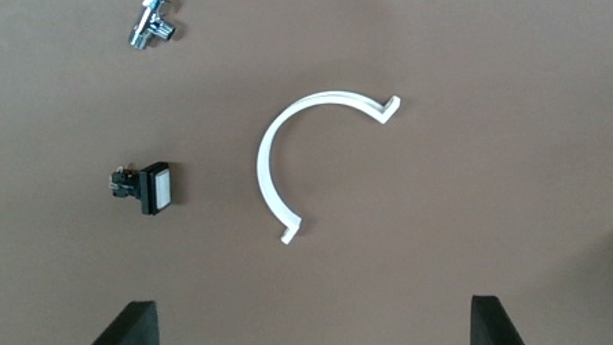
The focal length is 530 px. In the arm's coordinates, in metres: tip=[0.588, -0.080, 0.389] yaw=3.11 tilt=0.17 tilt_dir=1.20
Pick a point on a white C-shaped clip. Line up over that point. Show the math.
White C-shaped clip: at (361, 102)
Where the gripper would land: (362, 76)
Error right in the picture ≈ -0.001 m
Error up in the picture ≈ -0.026 m
Picture right, in the arm's axes = (cos(yaw), sin(yaw)) = (cos(3.11), sin(3.11)) = (-1.000, 0.032)
Picture up, in the arm's axes = (-sin(yaw), cos(yaw)) = (-0.032, -1.000)
Move = error right · picture right + error up · picture up = -0.001 · (-1.000, 0.032) + (-0.026) · (-0.032, -1.000) = (0.002, 0.026) m
New position = tip + move = (0.588, -0.080) + (0.002, 0.026) = (0.590, -0.054) m
Distance to move = √(0.002² + 0.026²) = 0.026 m
Lined up before the move (within 0.02 m)? 0.026 ≥ 0.02, so no
